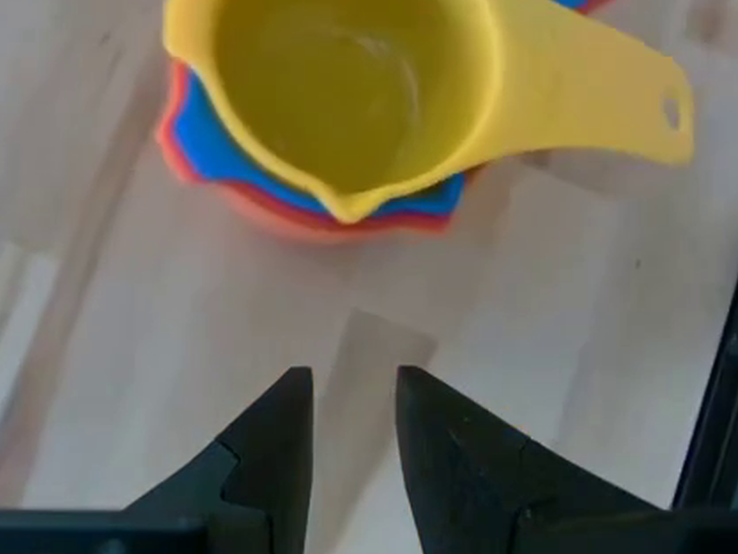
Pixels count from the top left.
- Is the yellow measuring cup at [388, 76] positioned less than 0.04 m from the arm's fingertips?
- no
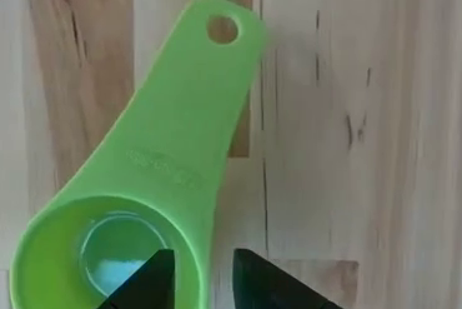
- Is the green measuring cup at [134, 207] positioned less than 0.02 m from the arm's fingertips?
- no
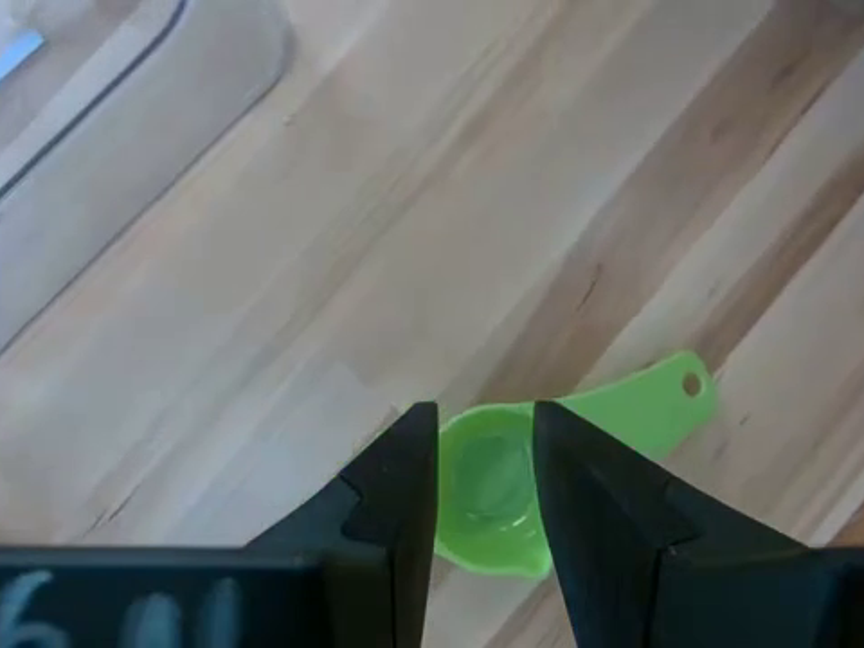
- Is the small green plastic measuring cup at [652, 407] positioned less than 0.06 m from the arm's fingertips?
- no
